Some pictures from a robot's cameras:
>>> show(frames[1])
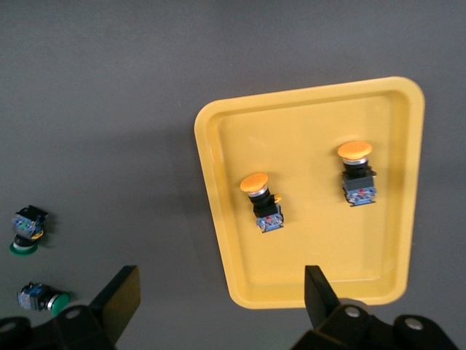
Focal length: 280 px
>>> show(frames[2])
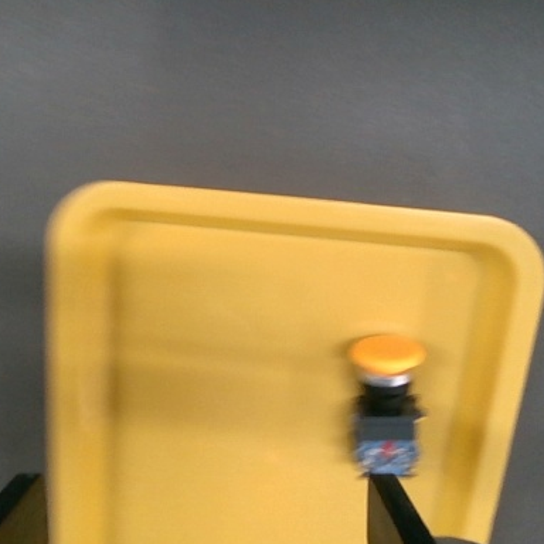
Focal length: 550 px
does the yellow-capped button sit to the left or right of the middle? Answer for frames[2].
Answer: right
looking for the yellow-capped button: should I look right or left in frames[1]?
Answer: right
